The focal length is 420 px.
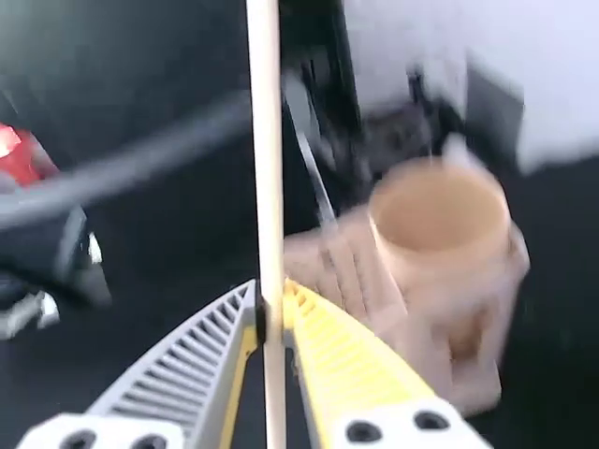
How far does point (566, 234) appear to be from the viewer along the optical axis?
0.433 metres

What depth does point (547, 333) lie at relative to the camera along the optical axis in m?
0.368

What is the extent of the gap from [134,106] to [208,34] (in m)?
0.154

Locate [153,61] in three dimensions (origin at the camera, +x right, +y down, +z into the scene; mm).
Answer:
(-186, -216, 587)

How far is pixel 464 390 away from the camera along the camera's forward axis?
0.329 m

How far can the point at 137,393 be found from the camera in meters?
0.082

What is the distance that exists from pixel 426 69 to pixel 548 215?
4.871 ft

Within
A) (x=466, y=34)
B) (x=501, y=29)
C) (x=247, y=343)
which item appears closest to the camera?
(x=247, y=343)

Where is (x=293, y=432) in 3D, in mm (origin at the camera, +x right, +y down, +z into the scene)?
(3, 184, 368)

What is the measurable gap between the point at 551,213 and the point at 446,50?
4.809 feet

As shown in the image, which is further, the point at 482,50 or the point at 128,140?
the point at 482,50

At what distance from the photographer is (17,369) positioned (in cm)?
48.9

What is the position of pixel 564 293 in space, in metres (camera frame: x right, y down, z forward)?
(0.251, 0.068, 0.389)

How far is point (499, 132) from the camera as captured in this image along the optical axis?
1569 mm

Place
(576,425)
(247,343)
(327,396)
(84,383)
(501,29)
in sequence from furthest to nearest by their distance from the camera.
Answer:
(501,29) → (84,383) → (576,425) → (247,343) → (327,396)

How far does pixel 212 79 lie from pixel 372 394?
1.896ft

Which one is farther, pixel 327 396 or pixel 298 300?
pixel 298 300

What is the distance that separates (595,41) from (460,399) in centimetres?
96.0

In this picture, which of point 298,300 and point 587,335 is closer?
point 298,300

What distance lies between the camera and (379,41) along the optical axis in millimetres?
1699

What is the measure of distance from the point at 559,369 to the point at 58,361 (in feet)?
1.643

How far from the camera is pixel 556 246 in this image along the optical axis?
42.6cm

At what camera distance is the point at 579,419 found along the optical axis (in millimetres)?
316
